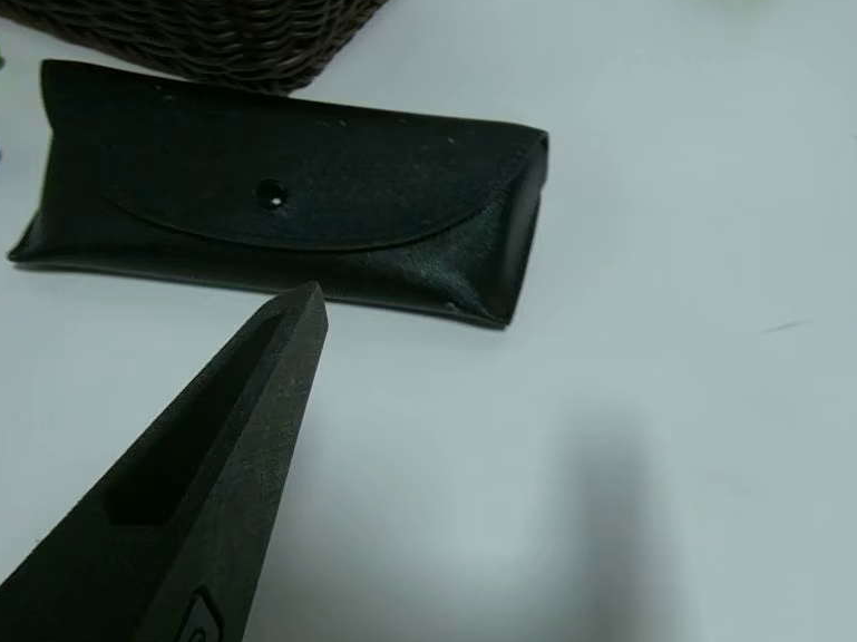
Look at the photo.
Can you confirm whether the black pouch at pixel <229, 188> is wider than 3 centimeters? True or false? true
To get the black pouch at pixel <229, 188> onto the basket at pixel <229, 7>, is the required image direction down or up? up
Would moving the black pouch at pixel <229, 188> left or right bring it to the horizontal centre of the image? right
